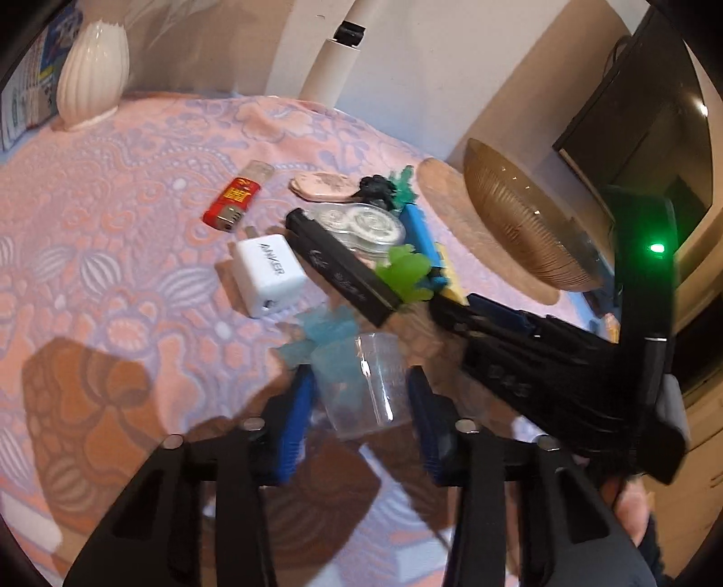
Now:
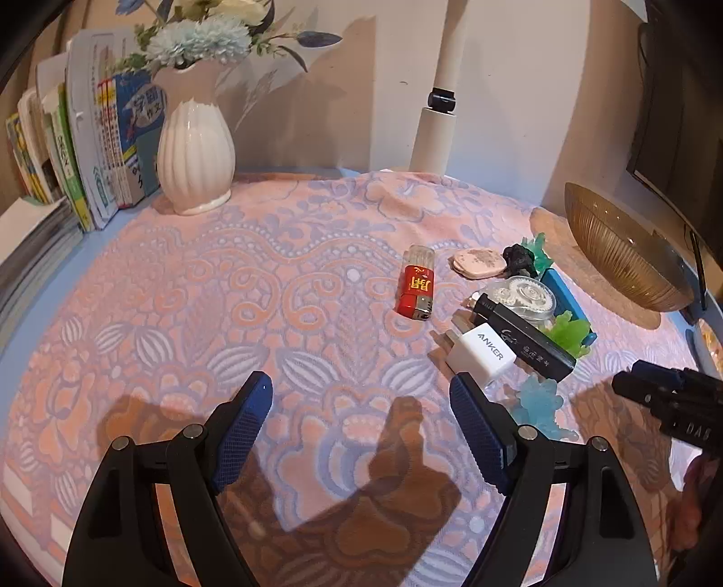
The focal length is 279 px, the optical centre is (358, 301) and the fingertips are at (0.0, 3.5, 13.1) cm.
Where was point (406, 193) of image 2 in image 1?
[277, 116]
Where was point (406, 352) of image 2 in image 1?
[194, 261]
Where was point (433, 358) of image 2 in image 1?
[220, 269]
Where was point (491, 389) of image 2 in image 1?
[281, 315]
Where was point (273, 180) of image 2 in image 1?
[156, 98]
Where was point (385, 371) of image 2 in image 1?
[165, 277]
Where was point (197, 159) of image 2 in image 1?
[88, 76]
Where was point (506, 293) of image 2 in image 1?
[337, 216]
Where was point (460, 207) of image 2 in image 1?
[331, 135]
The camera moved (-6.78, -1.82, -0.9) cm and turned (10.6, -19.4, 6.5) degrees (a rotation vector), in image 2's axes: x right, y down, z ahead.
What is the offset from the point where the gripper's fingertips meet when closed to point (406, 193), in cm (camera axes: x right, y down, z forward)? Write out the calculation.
In image 1: (277, 116)
Lens distortion: too large to triangulate
Depth ≈ 28.5 cm
Right of the camera ≈ 5.3 cm
Down from the camera ≈ -11.8 cm
Offset = (right, down, depth) − fingertips = (5.3, -11.8, 28.5) − (0.0, 3.5, 13.1) = (5.3, -15.3, 15.4) cm
Would the fingertips close on that exact spot? no
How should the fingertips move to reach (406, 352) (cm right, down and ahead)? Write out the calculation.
In image 1: (194, 261)
Lens distortion: too large to triangulate
Depth ≈ 15.9 cm
Right of the camera = (x − centre x) × depth ÷ focal length = (406 − 358) × 15.9 ÷ 279 = 2.7 cm
Down from the camera = (y − centre y) × depth ÷ focal length = (352 − 301) × 15.9 ÷ 279 = 2.9 cm
Offset = (right, down, depth) − fingertips = (2.7, 2.9, 15.9) − (0.0, 3.5, 13.1) = (2.7, -0.6, 2.8) cm
Would the fingertips close on that exact spot? no
